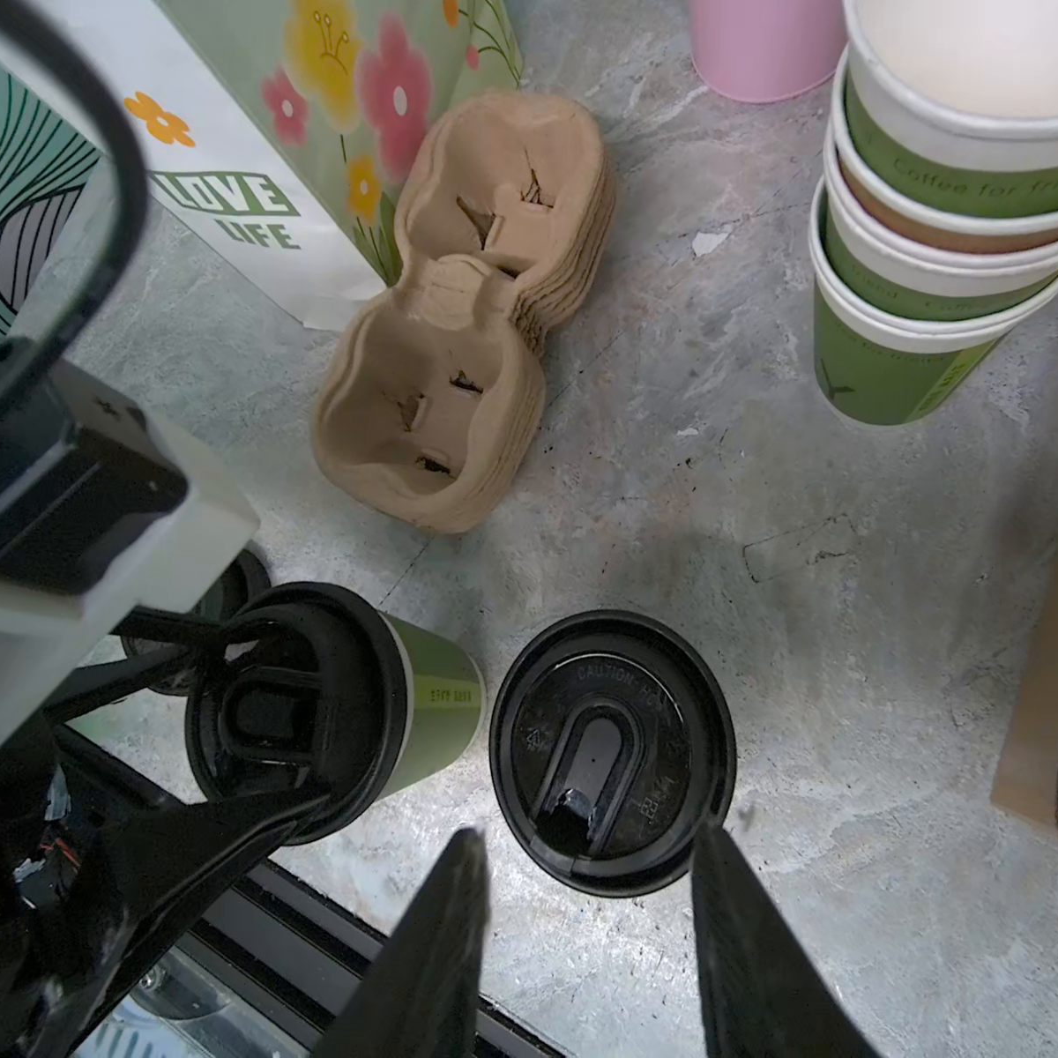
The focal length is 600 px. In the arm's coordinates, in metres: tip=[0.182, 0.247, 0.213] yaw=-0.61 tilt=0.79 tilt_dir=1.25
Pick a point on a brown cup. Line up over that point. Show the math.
Brown cup: pixel (612, 750)
Spot straight below the gripper: (666, 783)
Gap right in the picture ~ -0.017 m
Gap up in the picture ~ 0.009 m
Picture right, in the arm's axes = (cos(yaw), sin(yaw)) = (cos(-0.61), sin(-0.61)) = (0.820, -0.573)
Picture up, in the arm's axes = (-sin(yaw), cos(yaw)) = (0.573, 0.820)
Move = gap right * picture right + gap up * picture up = -0.017 * (0.820, -0.573) + 0.009 * (0.573, 0.820) = (-0.009, 0.017) m
Goal = tip + move = (0.182, 0.247) + (-0.009, 0.017) = (0.173, 0.264) m
Distance to move = sqrt((-0.009)**2 + 0.017**2) = 0.019 m
Already lined up (within 0.02 m)? 0.019 < 0.02, so yes
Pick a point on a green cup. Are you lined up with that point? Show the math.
Green cup: pixel (440, 706)
Spot straight below the gripper: (666, 783)
Gap right in the picture ~ -0.103 m
Gap up in the picture ~ 0.022 m
Picture right, in the arm's axes = (cos(yaw), sin(yaw)) = (cos(-0.61), sin(-0.61)) = (0.820, -0.573)
Picture up, in the arm's axes = (-sin(yaw), cos(yaw)) = (0.573, 0.820)
Move = gap right * picture right + gap up * picture up = -0.103 * (0.820, -0.573) + 0.022 * (0.573, 0.820) = (-0.072, 0.077) m
Goal = tip + move = (0.182, 0.247) + (-0.072, 0.077) = (0.110, 0.324) m
Distance to move = sqrt((-0.072)**2 + 0.077**2) = 0.105 m
Lined up (within 0.02 m)? 0.105 >= 0.02, so no
